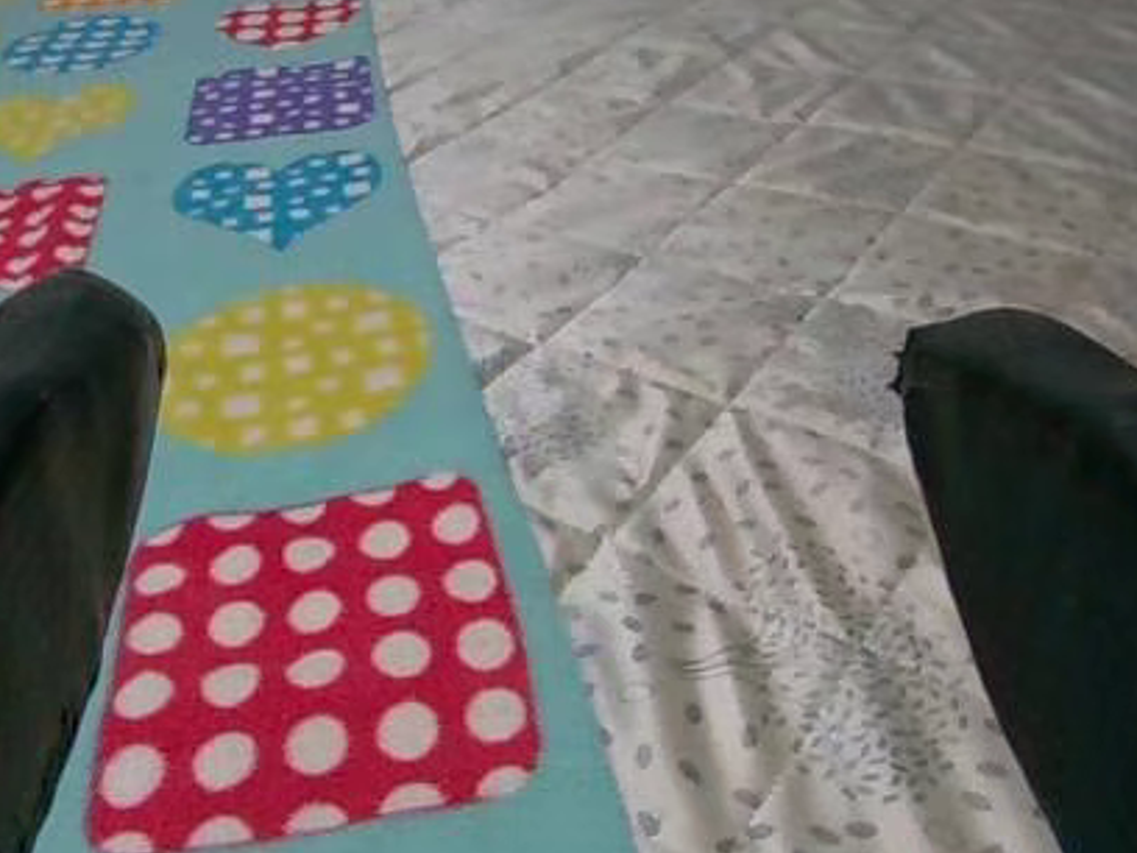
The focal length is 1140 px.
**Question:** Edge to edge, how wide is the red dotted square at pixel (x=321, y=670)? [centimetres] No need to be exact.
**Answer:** Maybe 13 cm.

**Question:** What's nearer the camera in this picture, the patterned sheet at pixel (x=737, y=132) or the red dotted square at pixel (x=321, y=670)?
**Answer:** Closer: the red dotted square

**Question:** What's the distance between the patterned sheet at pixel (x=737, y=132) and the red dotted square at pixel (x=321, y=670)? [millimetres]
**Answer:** Roughly 463 mm.

